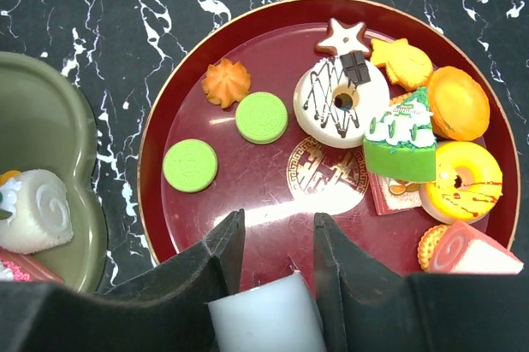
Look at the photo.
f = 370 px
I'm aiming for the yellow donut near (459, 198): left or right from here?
right
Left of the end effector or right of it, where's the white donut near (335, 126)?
right
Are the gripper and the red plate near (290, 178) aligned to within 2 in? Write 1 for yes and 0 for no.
0
